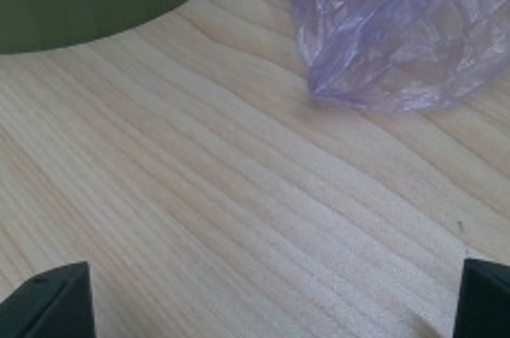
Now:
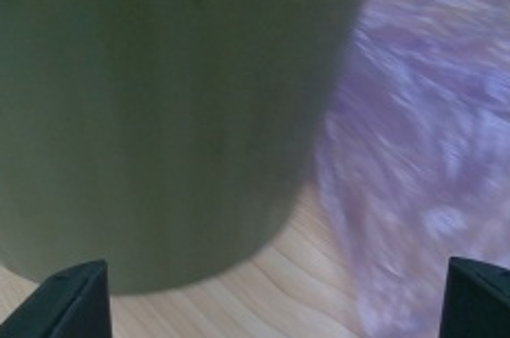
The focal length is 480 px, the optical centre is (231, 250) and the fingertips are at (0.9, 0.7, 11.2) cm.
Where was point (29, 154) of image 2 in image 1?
out of view
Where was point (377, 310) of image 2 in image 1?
[318, 35]
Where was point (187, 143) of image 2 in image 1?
out of view
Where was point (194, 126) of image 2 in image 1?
out of view
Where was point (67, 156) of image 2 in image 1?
out of view
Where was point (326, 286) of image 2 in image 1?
[264, 30]
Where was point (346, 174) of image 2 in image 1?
out of view
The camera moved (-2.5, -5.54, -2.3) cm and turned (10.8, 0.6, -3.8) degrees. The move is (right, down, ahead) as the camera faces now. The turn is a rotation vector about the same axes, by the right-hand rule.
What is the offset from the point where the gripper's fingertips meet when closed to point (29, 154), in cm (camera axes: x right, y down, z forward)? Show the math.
Same point in image 1: out of view, so can't triangulate
Depth by eye ≈ 12.9 cm
Right of the camera = (x - centre x) × depth / focal length = (29 - 231) × 12.9 / 480 = -5.4 cm
Down from the camera = (y - centre y) × depth / focal length = (154 - 250) × 12.9 / 480 = -2.6 cm
Offset = (right, down, depth) - fingertips = (-5.4, -2.6, 12.9) - (0.9, 0.7, 11.2) = (-6.3, -3.3, 1.7) cm
Is that point where the fingertips would close? no
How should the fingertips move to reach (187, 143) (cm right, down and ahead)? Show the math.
Same point in image 1: out of view, so can't triangulate
Depth by eye ≈ 13.4 cm
Right of the camera = (x - centre x) × depth / focal length = (187 - 231) × 13.4 / 480 = -1.2 cm
Down from the camera = (y - centre y) × depth / focal length = (143 - 250) × 13.4 / 480 = -3.0 cm
Offset = (right, down, depth) - fingertips = (-1.2, -3.0, 13.4) - (0.9, 0.7, 11.2) = (-2.1, -3.7, 2.2) cm
Is that point where the fingertips would close? no
